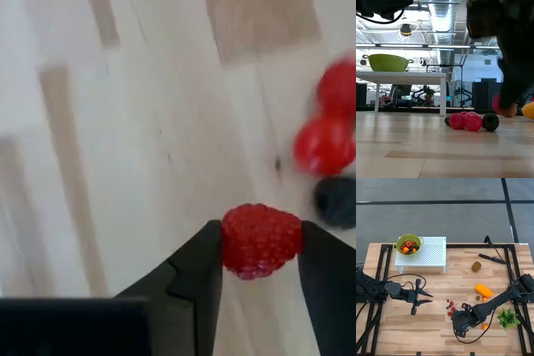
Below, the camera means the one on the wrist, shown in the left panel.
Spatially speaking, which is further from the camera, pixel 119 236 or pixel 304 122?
pixel 119 236

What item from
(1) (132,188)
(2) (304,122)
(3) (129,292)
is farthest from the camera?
(1) (132,188)

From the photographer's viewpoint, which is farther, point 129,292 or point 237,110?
point 237,110

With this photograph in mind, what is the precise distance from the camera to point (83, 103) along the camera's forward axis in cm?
15.6

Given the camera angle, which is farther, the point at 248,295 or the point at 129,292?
the point at 248,295

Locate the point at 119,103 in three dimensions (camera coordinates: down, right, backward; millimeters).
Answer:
(-34, -25, -151)

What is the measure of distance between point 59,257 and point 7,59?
0.098m

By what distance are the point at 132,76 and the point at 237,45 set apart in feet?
0.163

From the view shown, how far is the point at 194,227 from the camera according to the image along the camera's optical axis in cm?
14.0

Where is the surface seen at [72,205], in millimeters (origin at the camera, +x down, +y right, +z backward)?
(13, -47, -157)

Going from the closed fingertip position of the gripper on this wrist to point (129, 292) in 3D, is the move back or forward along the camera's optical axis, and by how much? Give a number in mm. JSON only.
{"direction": "back", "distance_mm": 43}

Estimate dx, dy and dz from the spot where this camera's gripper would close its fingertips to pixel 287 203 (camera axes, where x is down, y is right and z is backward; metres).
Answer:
(-0.008, 0.017, -0.023)

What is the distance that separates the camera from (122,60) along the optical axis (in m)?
0.151

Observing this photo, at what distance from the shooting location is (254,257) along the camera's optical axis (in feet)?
0.280

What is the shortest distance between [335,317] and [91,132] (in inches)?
4.96

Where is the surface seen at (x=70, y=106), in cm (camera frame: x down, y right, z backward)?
(-3.3, -4.9, -15.8)

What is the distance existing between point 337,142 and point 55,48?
135mm

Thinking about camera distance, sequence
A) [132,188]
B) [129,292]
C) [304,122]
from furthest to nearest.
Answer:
1. [132,188]
2. [304,122]
3. [129,292]

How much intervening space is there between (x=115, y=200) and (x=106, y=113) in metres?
0.040

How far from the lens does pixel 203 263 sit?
0.072m

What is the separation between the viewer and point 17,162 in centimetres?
16.5

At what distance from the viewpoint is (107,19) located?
154 millimetres

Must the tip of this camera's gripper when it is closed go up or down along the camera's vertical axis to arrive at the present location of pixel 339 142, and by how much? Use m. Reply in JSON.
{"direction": "up", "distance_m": 0.031}

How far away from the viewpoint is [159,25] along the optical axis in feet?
0.482

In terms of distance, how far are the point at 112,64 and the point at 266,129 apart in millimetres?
77

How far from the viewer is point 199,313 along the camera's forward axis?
0.063 metres

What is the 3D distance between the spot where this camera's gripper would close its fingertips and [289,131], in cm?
4.9
